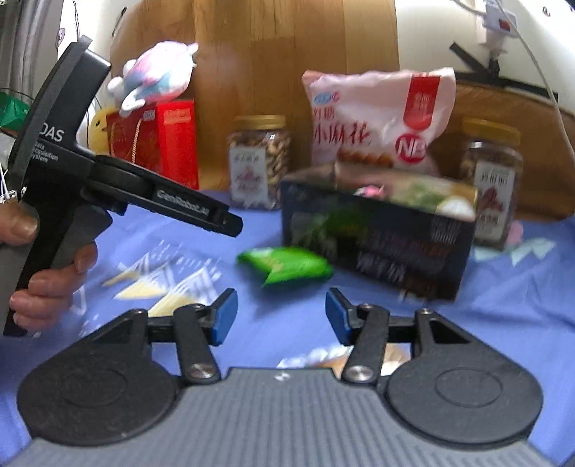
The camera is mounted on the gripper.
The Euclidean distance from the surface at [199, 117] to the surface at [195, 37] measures 0.19 m.
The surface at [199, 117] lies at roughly 0.53 m from the camera.
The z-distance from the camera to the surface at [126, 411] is 0.04 m.
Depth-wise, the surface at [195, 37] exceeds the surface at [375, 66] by 0.10 m.
